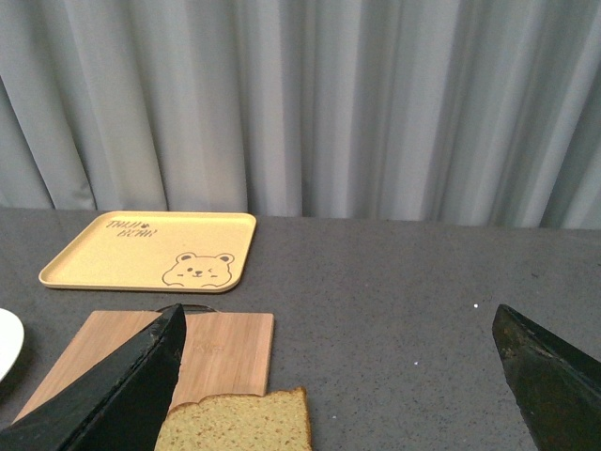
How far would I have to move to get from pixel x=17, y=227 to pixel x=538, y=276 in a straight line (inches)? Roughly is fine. 36 inches
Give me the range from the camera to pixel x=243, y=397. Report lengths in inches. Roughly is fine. 14 inches
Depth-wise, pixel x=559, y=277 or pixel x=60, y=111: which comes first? Pixel x=559, y=277
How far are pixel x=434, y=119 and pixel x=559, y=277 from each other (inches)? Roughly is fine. 12 inches
